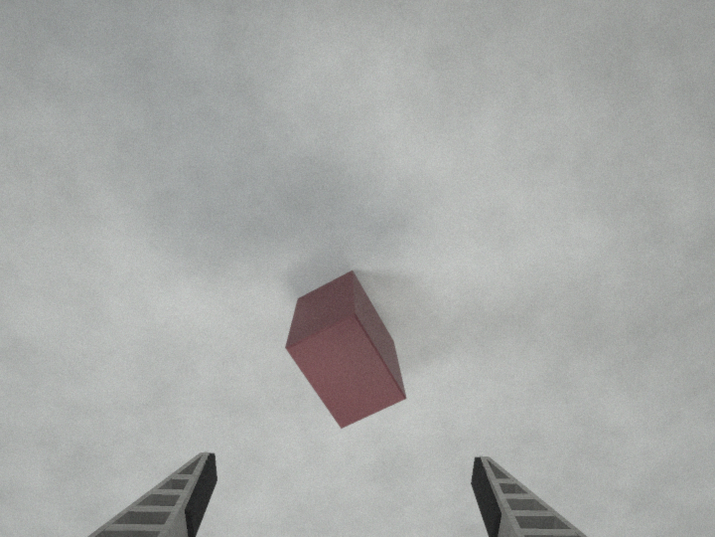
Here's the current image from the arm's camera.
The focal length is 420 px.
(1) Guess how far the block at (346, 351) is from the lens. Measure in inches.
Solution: 9.6 inches
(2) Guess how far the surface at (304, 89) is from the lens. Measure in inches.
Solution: 10.3 inches
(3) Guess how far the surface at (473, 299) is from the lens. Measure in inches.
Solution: 12.4 inches
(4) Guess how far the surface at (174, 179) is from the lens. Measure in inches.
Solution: 10.9 inches
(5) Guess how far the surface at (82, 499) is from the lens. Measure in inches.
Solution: 14.6 inches
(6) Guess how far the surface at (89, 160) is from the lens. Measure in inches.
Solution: 10.7 inches
